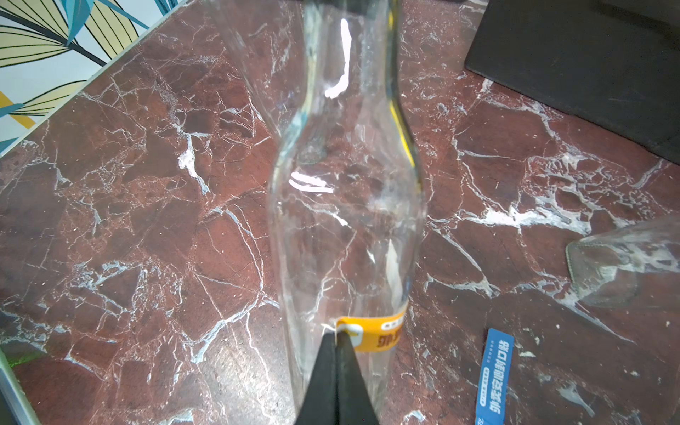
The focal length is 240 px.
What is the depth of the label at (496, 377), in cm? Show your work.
True span ≈ 2.1 cm
Edges: (480, 376), (507, 379)
Span in the image = √((507 - 480)² + (379 - 376)²) = 27 px
Depth = focal length · true span / span in the image = 240 · 2.1 / 27 = 18.7 cm
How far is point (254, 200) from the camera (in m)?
0.267
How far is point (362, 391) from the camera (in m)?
0.066
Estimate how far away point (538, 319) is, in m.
0.207
